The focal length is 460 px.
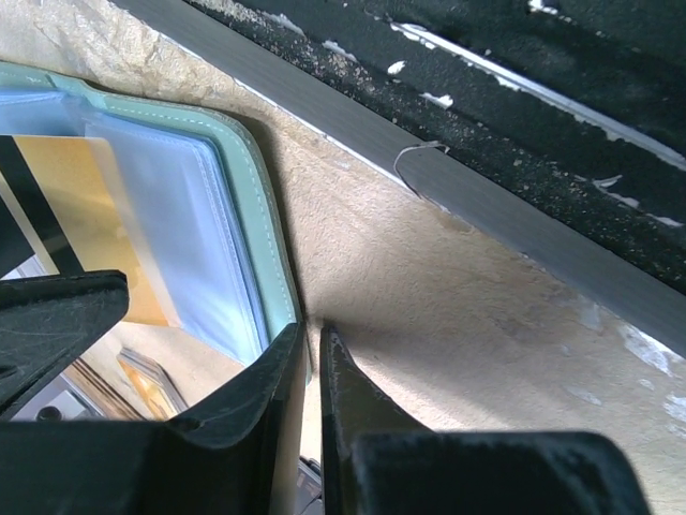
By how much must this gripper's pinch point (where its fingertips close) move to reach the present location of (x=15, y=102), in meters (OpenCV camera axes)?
(-0.102, -0.078, 0.007)

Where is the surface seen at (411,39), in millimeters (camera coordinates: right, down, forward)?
(11, -36, 75)

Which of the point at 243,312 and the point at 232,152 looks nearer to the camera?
the point at 232,152

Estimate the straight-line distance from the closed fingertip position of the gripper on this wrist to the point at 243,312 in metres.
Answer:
0.028

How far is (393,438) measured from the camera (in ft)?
0.107

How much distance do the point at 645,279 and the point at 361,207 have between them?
59 millimetres

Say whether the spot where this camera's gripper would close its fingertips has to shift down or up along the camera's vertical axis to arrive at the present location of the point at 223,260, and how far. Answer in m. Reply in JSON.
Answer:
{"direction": "up", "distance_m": 0.025}

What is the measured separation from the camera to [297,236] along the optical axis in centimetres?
13.1

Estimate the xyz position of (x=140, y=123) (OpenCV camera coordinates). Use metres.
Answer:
(-0.058, -0.038, 0.131)

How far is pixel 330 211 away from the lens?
0.117 metres

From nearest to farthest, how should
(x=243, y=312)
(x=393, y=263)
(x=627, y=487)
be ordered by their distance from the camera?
(x=627, y=487), (x=393, y=263), (x=243, y=312)

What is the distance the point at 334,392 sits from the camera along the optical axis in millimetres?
90

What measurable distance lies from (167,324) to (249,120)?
4.63 inches

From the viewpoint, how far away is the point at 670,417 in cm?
9.2

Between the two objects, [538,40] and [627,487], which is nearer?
[627,487]

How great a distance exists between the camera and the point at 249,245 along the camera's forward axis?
0.450 feet

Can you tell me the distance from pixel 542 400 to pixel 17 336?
0.133 meters

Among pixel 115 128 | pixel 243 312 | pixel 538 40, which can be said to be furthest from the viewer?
pixel 243 312

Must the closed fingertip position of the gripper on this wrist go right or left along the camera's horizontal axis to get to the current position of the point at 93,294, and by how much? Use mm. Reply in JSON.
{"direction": "left", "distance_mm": 58}

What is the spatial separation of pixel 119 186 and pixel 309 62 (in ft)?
0.291

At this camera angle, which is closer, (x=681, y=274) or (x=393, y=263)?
(x=681, y=274)

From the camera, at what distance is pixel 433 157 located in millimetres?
91

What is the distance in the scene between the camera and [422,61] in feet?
0.251

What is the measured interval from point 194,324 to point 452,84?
0.147 meters

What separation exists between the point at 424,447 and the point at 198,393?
0.898 feet

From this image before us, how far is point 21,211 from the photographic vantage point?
0.166 meters

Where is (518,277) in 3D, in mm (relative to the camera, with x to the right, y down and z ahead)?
(36, 4, 95)
